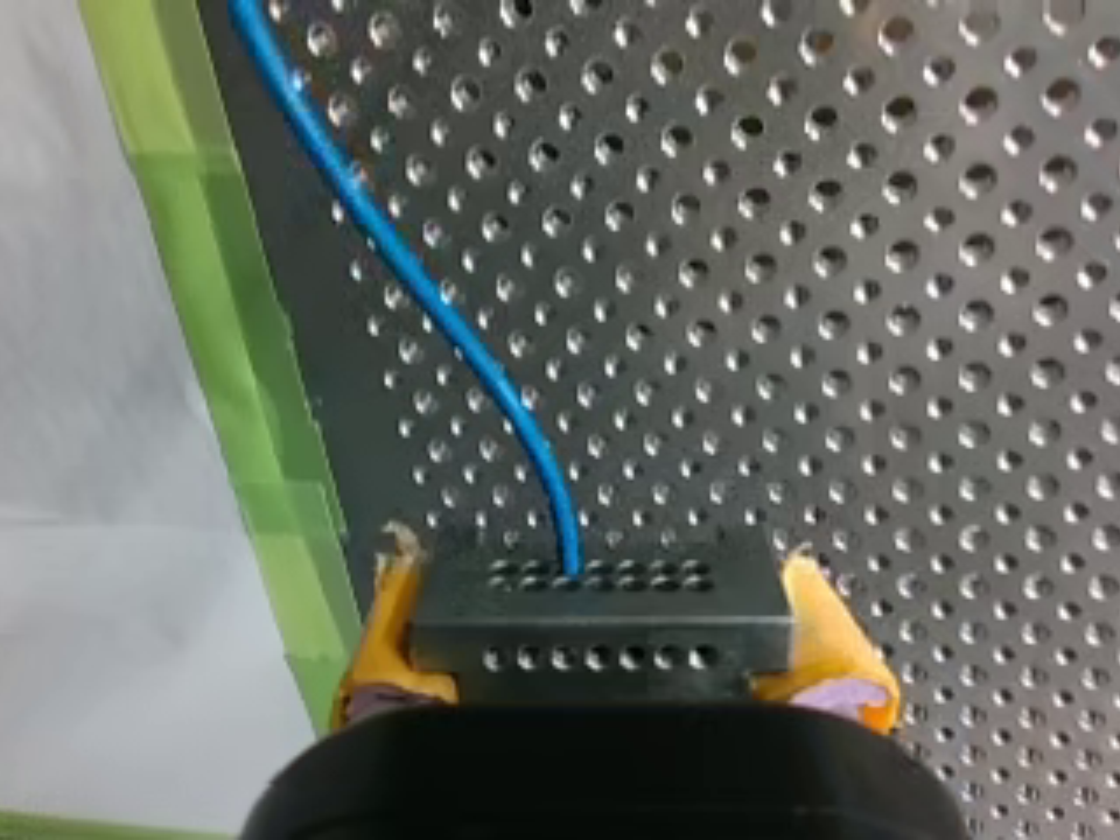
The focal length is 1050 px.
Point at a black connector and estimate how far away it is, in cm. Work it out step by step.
Position in the image: (607, 631)
Opposite edges: (414, 619), (788, 614)
Apparent size = √((788 − 414)² + (619 − 614)²) = 374 px
Physical size ≈ 4.0 cm
Depth = focal length × physical size ÷ apparent size = 1050 × 4.0 ÷ 374 = 11.2 cm
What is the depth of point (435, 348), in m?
0.356
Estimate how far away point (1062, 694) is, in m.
0.379
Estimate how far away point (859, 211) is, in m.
0.300
